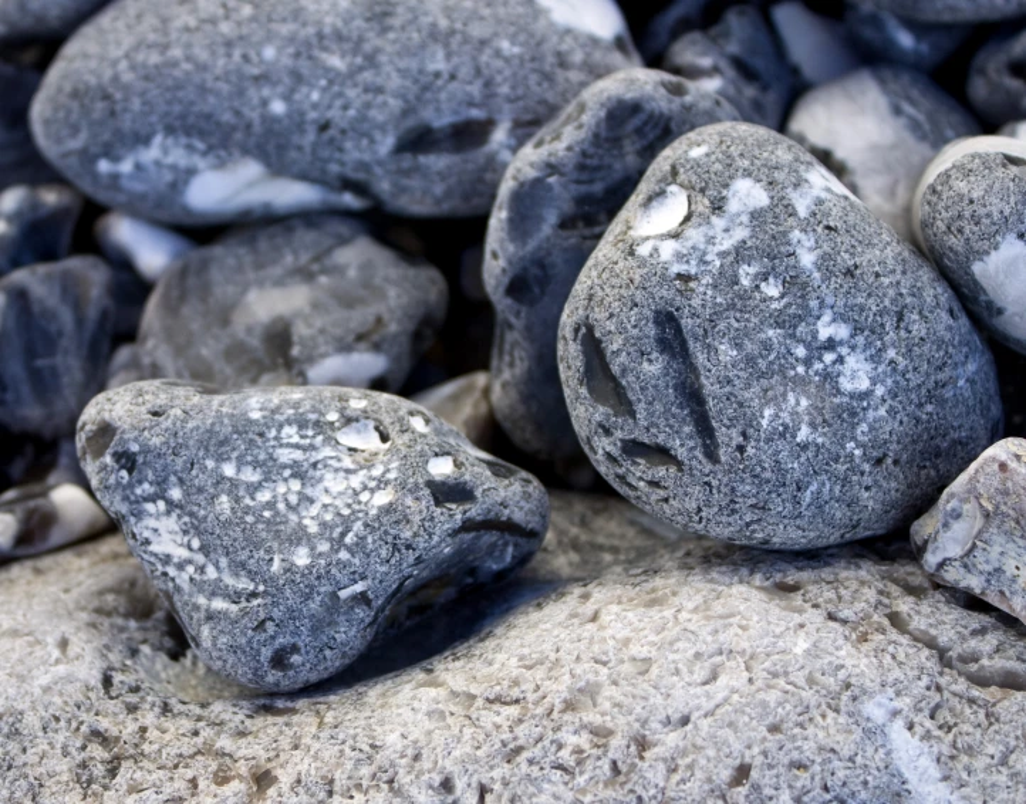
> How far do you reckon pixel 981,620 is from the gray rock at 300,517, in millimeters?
about 118 millimeters
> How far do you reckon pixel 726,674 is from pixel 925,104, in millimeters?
about 141 millimeters
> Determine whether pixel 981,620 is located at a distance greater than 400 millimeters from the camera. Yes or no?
no
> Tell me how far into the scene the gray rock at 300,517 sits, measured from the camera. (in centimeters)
about 26.8 centimeters
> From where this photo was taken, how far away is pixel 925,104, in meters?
about 0.325 meters
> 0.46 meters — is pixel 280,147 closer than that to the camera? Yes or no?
yes
